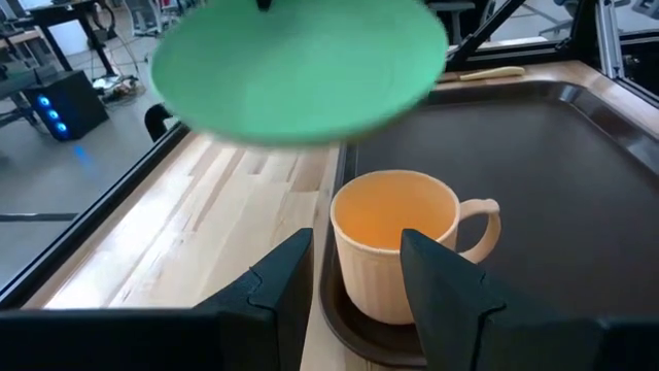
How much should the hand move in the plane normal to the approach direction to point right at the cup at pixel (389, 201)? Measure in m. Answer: 0.034 metres to the right; 0.043 metres down.
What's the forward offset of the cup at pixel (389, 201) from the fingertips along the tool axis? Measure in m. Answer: 0.146 metres.
